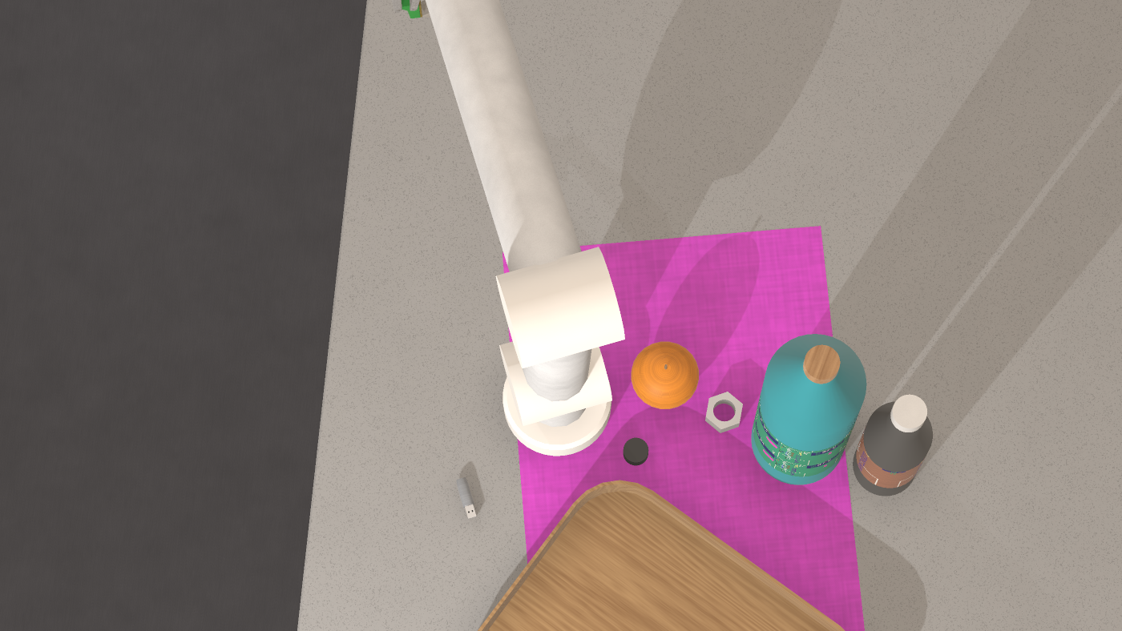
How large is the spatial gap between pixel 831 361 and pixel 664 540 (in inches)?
13.77

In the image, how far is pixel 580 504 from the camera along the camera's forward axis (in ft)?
9.108

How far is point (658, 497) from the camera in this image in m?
2.757

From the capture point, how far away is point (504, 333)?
2838 mm

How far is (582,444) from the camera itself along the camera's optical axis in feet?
9.118

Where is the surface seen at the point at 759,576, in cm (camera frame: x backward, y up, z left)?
(-276.1, -24.1, -18.3)

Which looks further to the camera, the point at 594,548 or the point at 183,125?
the point at 183,125

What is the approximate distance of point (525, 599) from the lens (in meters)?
2.772

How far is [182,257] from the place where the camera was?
3.818 metres

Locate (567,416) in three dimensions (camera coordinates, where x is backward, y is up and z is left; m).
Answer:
(-2.744, -0.093, -0.006)

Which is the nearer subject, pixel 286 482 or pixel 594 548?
pixel 594 548

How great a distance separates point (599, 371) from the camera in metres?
2.661

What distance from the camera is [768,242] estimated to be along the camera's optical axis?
2857 mm

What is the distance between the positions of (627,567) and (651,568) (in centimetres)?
2.2

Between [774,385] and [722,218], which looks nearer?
[774,385]

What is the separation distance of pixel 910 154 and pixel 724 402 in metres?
0.306

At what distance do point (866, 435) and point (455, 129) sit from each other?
20.51 inches

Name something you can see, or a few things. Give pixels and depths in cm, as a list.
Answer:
- cap (635,451): 279.3 cm
- bottle (893,446): 263.7 cm
